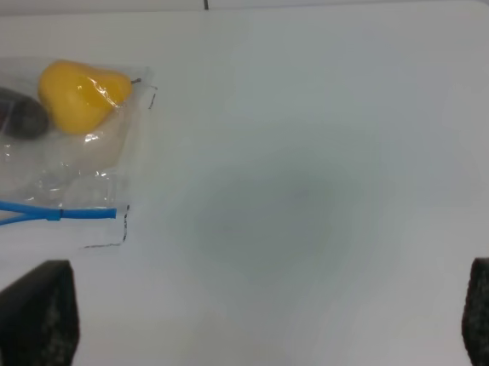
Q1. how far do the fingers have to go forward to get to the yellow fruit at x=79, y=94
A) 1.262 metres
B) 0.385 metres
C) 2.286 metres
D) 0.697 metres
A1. B)

